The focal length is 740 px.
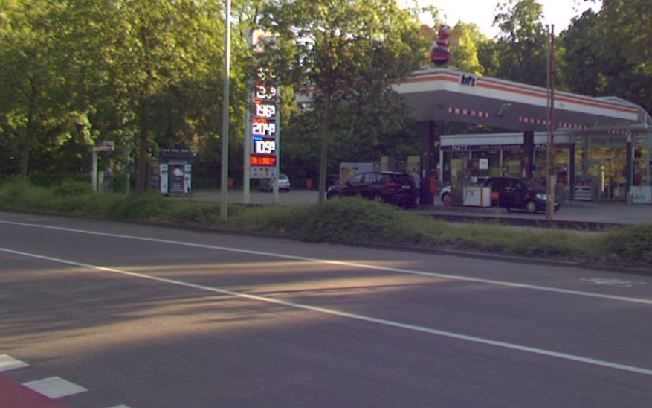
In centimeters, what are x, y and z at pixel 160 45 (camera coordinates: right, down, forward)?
(-492, -470, 2308)

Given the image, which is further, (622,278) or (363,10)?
(363,10)

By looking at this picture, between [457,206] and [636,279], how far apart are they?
20.2 m

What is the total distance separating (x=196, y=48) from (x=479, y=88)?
10.7 m

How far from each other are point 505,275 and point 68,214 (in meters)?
21.1

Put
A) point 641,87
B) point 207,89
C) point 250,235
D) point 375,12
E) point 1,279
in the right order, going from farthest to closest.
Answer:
point 641,87, point 207,89, point 250,235, point 375,12, point 1,279

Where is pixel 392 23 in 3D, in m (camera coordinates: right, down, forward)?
(1.76, -4.60, 19.15)

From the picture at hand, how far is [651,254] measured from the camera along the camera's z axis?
39.5 feet

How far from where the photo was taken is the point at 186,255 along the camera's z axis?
1472 centimetres

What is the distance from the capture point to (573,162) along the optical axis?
140 feet

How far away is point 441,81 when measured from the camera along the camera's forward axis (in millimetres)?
26800

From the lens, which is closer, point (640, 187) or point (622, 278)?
point (622, 278)

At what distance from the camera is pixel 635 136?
40.3 m

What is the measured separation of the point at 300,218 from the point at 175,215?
19.4 ft

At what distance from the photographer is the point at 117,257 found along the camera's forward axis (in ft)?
45.7

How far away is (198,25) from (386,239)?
12.9m

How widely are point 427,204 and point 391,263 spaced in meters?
19.6

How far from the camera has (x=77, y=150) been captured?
187 ft

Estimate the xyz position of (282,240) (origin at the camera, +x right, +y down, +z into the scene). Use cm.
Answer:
(-101, 87, 1890)

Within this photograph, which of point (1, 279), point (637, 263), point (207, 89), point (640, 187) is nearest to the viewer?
point (1, 279)

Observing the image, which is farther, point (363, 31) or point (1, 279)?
point (363, 31)

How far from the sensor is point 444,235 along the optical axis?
16387 mm

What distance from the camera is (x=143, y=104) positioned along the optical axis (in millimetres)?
24276
